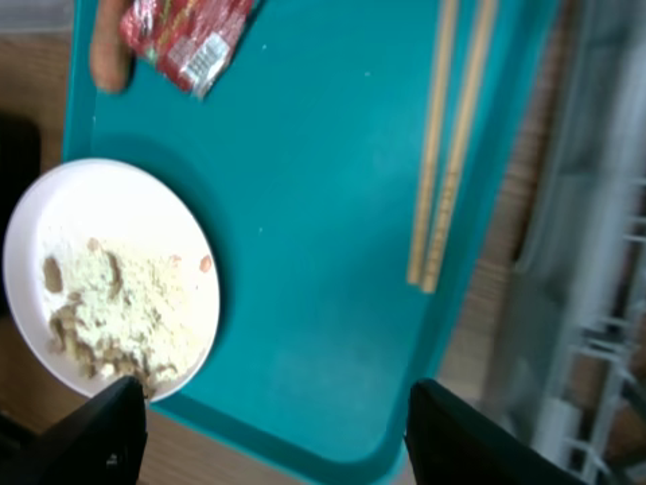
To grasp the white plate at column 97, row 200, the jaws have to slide left.
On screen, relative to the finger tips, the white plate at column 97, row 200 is higher.
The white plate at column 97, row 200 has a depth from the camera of 33.4 cm.
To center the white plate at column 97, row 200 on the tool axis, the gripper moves 13.8 cm left and 3.9 cm down.
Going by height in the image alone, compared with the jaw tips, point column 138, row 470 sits lower.
